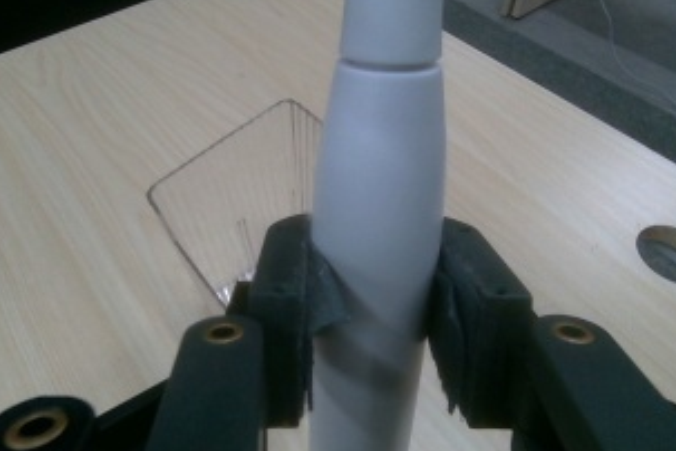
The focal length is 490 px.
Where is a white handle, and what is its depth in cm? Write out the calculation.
Position in the image: (378, 210)
Edges: (313, 218), (443, 223)
Span in pixels = √((443 − 313)² + (223 − 218)²) = 130 px
Actual span ≈ 2.3 cm
Distance from the camera = focal length × actual span ÷ span in pixels = 490 × 2.3 ÷ 130 = 8.7 cm
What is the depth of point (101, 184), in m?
0.377
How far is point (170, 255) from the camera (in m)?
0.335
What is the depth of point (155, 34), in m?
0.502
